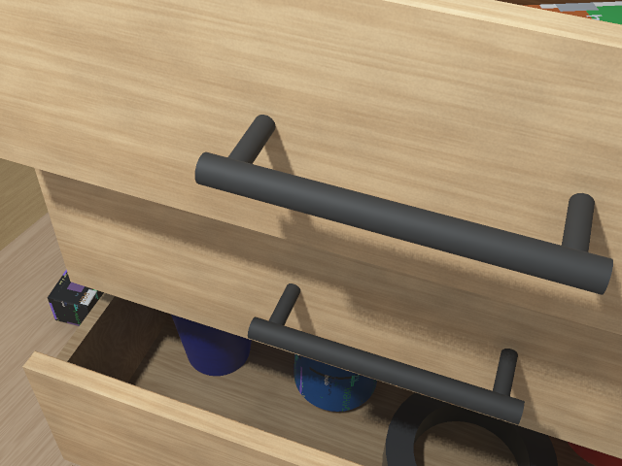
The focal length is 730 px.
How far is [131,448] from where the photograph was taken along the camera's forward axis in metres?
0.439

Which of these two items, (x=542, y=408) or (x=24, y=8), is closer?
(x=24, y=8)

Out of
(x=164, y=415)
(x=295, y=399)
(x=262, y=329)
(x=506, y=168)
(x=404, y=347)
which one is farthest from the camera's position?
(x=295, y=399)

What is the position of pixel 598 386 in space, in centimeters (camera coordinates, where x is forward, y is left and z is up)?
(33.8, -13.4, -7.2)

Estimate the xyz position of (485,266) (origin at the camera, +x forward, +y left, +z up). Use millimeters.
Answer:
(266, -64, -12)

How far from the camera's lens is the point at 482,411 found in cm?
32.2

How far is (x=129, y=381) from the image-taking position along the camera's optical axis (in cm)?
53.7

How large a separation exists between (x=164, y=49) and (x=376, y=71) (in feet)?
0.248

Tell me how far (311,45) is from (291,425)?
348 mm

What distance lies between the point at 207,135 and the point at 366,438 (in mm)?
310

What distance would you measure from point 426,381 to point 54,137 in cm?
19.2

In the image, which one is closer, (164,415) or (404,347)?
(404,347)

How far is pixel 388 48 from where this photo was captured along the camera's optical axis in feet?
0.719

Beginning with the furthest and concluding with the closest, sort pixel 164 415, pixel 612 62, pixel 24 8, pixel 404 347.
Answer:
1. pixel 164 415
2. pixel 404 347
3. pixel 24 8
4. pixel 612 62

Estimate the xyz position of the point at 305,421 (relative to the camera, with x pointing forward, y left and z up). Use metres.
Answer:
(0.518, 0.004, -0.135)

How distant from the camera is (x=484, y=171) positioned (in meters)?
0.238

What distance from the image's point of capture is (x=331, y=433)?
20.16 inches

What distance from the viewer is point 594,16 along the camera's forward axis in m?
0.369

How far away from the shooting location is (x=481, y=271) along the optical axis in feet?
0.881

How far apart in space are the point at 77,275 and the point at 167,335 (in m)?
0.148

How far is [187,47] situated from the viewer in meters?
0.246

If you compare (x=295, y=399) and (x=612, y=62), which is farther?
(x=295, y=399)

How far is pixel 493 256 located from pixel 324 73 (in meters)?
0.079
